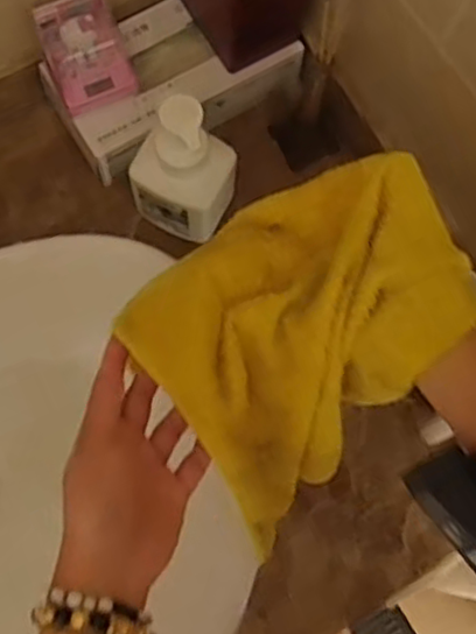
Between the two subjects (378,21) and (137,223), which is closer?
(378,21)

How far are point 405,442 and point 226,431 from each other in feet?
1.000

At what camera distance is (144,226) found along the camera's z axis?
0.760 metres

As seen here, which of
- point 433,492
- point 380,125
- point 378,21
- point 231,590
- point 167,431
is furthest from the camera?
point 380,125

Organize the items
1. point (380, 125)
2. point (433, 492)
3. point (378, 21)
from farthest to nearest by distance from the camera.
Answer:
point (380, 125)
point (378, 21)
point (433, 492)

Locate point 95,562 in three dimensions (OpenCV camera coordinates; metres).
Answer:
(-0.073, 0.124, 0.386)

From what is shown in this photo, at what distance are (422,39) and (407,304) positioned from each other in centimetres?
25.3

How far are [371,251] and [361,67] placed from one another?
298mm

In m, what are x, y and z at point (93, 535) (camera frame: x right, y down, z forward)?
(-0.075, 0.112, 0.390)

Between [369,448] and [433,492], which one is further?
[369,448]

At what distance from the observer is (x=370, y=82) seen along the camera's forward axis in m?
0.692

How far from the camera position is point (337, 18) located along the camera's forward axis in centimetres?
68.2

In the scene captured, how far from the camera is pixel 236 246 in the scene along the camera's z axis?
51.0cm

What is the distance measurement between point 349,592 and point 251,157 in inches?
17.49

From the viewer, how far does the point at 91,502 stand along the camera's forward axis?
0.395 m

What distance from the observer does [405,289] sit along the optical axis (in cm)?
45.4

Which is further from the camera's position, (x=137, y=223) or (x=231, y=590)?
(x=137, y=223)

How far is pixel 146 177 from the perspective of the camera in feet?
2.181

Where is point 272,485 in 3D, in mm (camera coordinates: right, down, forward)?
(24, 120, 548)

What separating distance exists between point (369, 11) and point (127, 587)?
494mm

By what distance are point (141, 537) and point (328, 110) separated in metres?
0.514

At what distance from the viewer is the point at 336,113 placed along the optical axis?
0.769m

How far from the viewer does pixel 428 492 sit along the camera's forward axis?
1.368 feet
